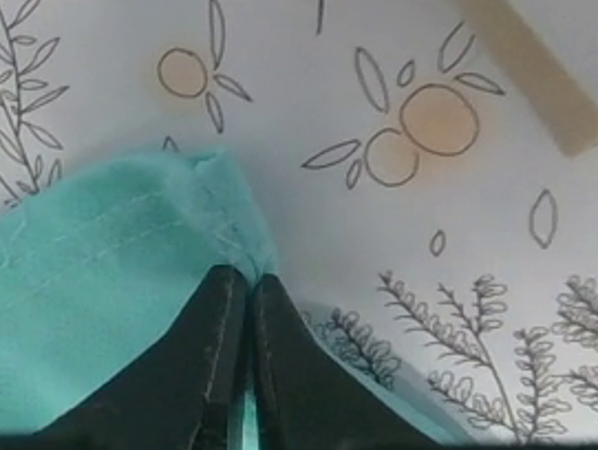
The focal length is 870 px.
### Say whether the spot at <221, 265> is located less than 27 cm from the camera that shot this. True or false?
true

### Am I right that the spot at <402, 391> is closer to the camera than the spot at <151, 404>, or not? True or false?
false

### Let me know the depth of the spot at <301, 115>. Report lengths in centimeters. Leave out the unit.
14.1

### What is the direct line distance between the spot at <402, 391> and the spot at <301, 115> (centimeters)? Leave out the unit.
5.6

### Are the camera and the spot at <334, 345> separated by more than 8 cm? True or false?
true

